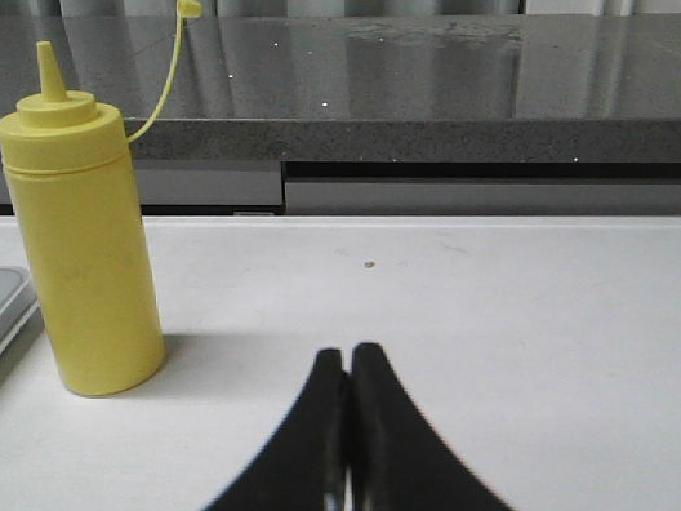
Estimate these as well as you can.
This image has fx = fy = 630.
Tell me how far into the scene point 557,272 sits, measured from the camera. Tell me briefly.
=> Its depth is about 50.3 centimeters.
Figure out whether point 541,23 or the bottle @ 83,256 is nearer the camera. Tell me briefly.
=> The closer one is the bottle @ 83,256.
Which one's further back, point 272,503 or point 494,275? Tell me briefly.
=> Point 494,275 is deeper.
Is it point 63,163 or point 18,258 that's closer to the camera? Tell me briefly.
=> Should be point 63,163.
What is the depth value of point 668,9? Tell me briefly.
=> Somewhere near 107.0 centimeters.
need distance point 494,275 to the bottle @ 83,256
Tell me briefly.
=> About 30.5 centimeters.
In the actual world, point 541,23 is how far from point 272,503? Tell me briefly.
=> About 102.9 centimeters, straight-line.
What's the length of the vector from point 18,258 to point 668,9? Tell me briefly.
=> It comes to 107.3 centimeters.
